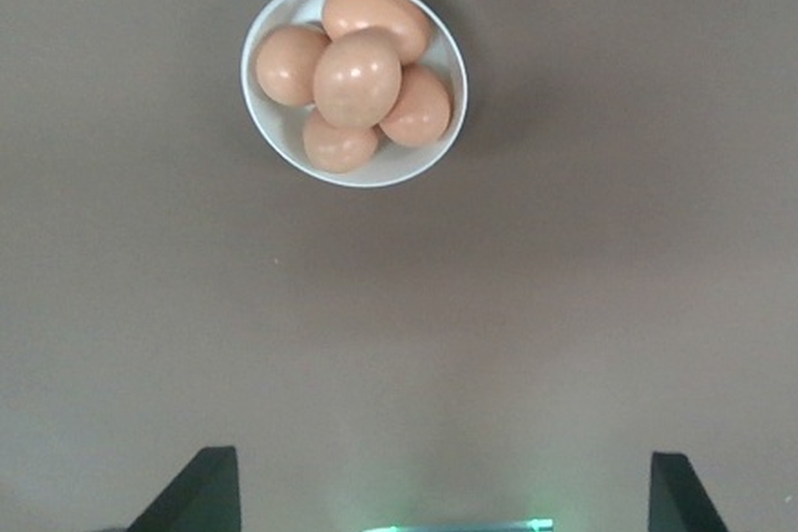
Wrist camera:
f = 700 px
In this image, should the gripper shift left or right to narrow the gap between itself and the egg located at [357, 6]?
left
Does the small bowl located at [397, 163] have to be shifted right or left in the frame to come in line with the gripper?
right
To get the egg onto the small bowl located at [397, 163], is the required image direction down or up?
down
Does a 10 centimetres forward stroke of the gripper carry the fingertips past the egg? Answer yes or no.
no
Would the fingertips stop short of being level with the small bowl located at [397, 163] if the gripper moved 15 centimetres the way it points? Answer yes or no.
yes
